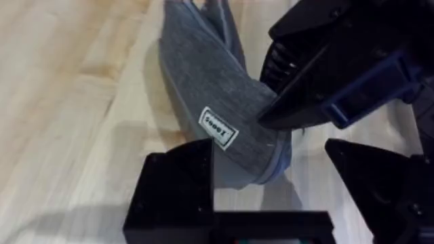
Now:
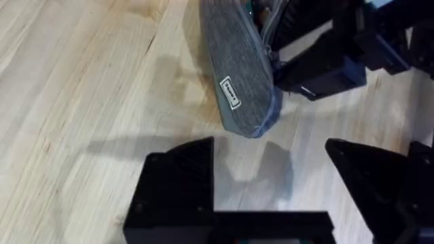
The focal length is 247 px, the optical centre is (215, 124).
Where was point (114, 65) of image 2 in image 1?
[65, 136]
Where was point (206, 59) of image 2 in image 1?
[177, 114]
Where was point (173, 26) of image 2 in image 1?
[135, 84]
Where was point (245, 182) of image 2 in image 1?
out of view
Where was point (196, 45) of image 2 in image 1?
[164, 101]
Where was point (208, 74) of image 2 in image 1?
[181, 131]
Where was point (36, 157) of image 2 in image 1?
out of view
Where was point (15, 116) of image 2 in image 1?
out of view
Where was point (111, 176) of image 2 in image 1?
out of view
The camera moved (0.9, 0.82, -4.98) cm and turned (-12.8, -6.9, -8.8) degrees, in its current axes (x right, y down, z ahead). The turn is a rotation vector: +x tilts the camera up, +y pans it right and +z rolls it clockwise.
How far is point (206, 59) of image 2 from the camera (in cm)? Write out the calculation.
Same point in image 1: (177, 114)
Lens distortion: small
Without the rotation = (177, 114) rotated by (12.8, 6.9, 8.8) degrees = (213, 54)
Parallax in x = 213 - 206 = 7 px, too small to triangulate
Depth by eye ≈ 33.9 cm
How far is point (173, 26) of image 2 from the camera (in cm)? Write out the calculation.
Same point in image 1: (135, 84)
Lens distortion: small
Without the rotation = (135, 84) rotated by (12.8, 6.9, 8.8) degrees = (174, 16)
Parallax in y = 16 - 26 = -10 px
Pixels from centre = 16 - 124 = -108 px
Depth = (focal length · move down - pixels from centre · move ahead) / parallax = (247 · 0.82 - (-108) · (-4.98)) / (-10) = (202.54 - 537.84) / (-10) = -335.3 / (-10) = 33.5 cm
